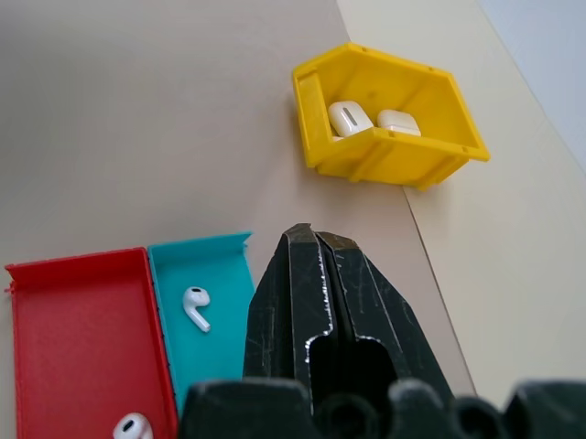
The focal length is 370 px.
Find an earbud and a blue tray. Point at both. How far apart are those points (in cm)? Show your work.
Earbud: pixel (196, 296), depth ≈ 23.5 cm
Blue tray: pixel (211, 262), depth ≈ 26.0 cm
Difference in the image plane ≈ 1.9 cm
Depth difference = 26.0 - 23.5 = 2.5 cm
Straight-line distance = √(difference in the image plane² + depth difference²) = √(1.9² + 2.5²) = 3.1 cm
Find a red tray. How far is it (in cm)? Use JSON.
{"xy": [90, 358], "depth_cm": 20.6}
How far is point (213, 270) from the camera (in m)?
0.26
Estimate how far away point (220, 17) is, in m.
0.41
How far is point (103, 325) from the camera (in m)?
0.22
